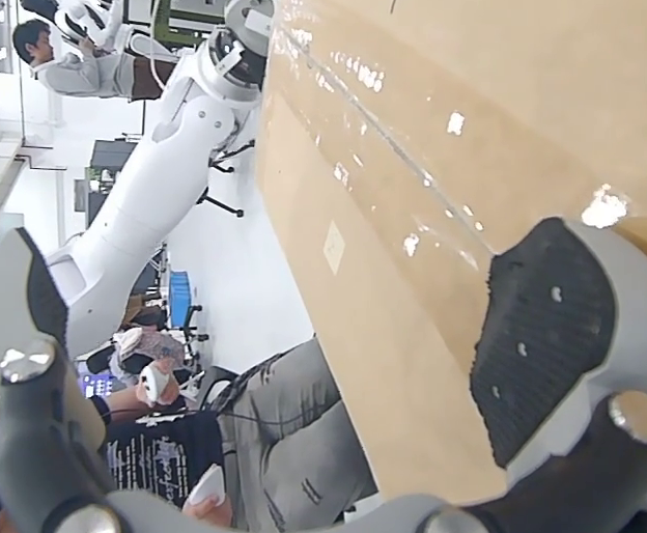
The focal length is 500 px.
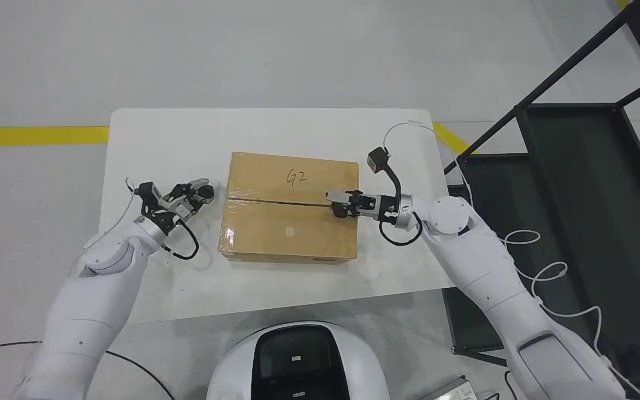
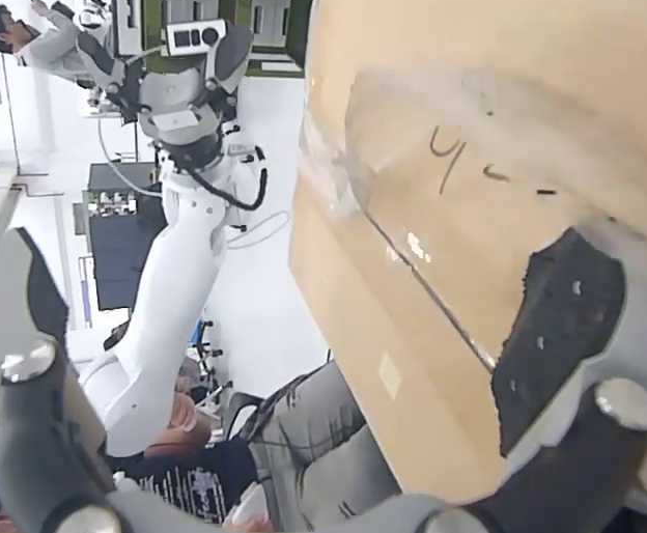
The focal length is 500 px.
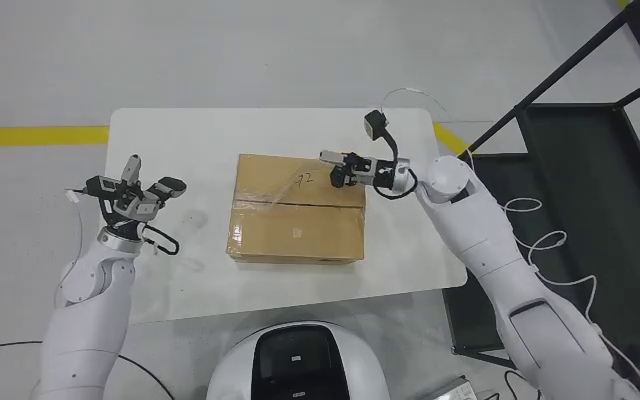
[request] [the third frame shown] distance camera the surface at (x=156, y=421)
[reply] 60.3 centimeters
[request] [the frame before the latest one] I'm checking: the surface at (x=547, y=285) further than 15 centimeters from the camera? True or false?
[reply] false
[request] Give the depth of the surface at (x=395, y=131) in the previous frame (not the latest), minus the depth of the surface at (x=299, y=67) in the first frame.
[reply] -3.8 centimeters
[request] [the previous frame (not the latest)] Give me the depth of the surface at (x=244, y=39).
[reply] 39.0 centimeters
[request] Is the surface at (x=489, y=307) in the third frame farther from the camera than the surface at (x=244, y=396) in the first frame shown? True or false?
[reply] false
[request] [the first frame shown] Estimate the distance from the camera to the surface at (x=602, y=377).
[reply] 7.5 centimeters
